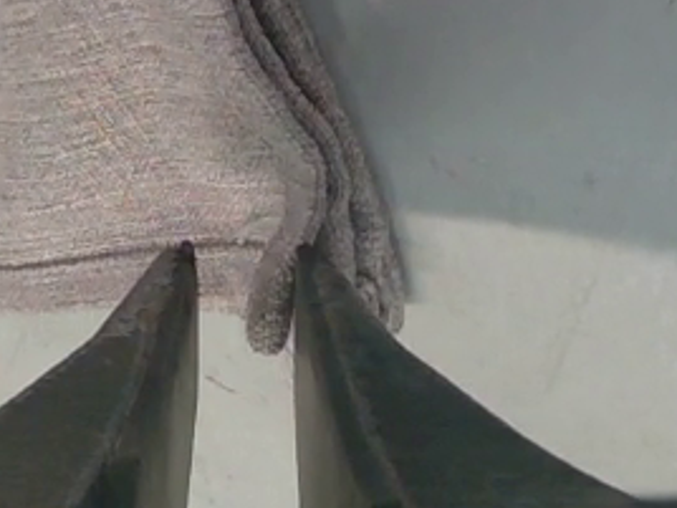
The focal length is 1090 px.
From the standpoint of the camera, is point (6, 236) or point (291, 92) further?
point (6, 236)

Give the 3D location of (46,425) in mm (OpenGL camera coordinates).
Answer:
(-23, -14, -87)

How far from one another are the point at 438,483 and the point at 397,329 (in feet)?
0.307

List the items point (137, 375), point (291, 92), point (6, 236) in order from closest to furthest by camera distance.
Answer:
point (137, 375), point (291, 92), point (6, 236)

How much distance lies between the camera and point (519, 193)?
14.1cm

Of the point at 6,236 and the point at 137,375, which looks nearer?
the point at 137,375

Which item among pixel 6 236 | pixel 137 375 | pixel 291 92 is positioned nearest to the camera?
pixel 137 375

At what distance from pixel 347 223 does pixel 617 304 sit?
0.123ft

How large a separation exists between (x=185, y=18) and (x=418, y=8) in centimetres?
3.3

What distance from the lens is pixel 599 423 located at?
164mm

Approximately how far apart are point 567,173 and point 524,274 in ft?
0.066

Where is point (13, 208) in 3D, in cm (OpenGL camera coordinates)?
(-6.0, 0.8, -19.7)

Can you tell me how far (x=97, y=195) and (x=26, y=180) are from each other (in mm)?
18

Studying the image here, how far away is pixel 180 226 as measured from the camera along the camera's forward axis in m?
0.174

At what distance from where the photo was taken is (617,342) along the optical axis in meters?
0.151

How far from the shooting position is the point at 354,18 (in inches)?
5.33

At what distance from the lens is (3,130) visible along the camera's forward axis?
0.183 meters

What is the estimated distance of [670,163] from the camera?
127mm

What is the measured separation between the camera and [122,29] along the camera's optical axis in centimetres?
15.0

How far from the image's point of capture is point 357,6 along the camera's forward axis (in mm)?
133

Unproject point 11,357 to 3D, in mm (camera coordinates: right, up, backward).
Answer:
(-77, -24, -255)

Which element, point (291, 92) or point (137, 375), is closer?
point (137, 375)

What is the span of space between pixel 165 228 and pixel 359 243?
37 millimetres
